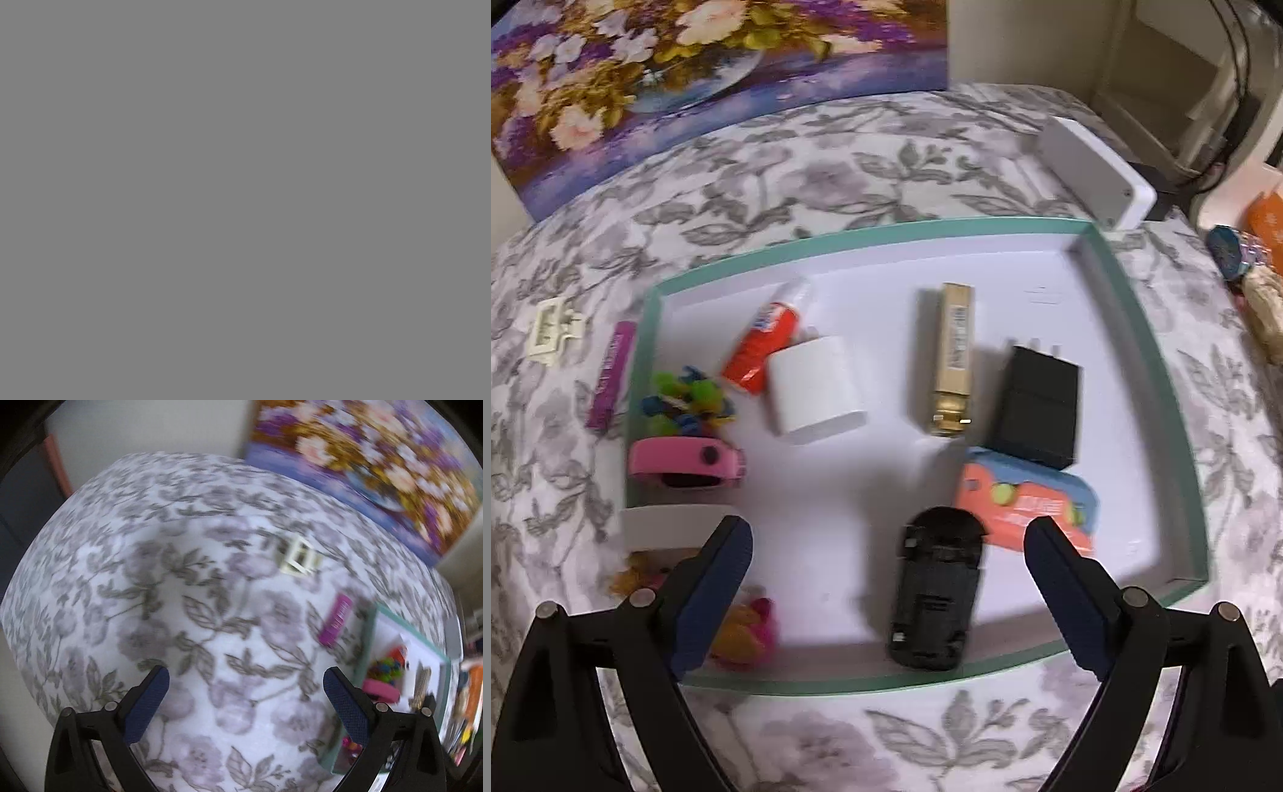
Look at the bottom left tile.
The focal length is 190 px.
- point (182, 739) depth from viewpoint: 15.8 cm.
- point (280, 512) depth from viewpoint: 28.6 cm.
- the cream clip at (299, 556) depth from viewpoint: 22.8 cm.
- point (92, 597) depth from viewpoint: 20.1 cm.
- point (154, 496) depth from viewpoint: 28.2 cm.
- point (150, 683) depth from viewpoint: 8.4 cm.
